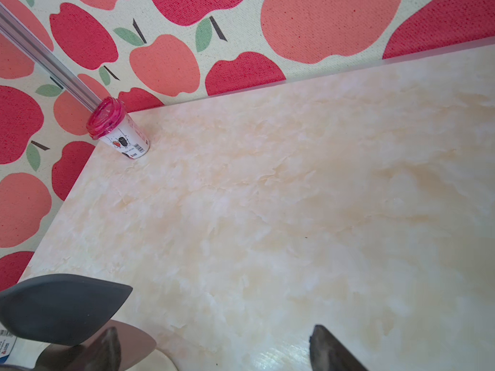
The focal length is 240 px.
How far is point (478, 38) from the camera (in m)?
0.31
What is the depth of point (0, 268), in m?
0.62
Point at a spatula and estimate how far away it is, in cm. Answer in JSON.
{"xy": [53, 308], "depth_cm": 18.2}
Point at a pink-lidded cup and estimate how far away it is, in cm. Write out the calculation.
Location: (111, 125)
Endpoints: (103, 141), (132, 120)
Apparent span = sqrt((132 - 103)**2 + (141 - 120)**2) = 36 px
Actual span ~ 7.4 cm
Depth = focal length * actual span / apparent span = 240 * 7.4 / 36 = 49.3 cm
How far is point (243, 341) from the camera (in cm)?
27.2
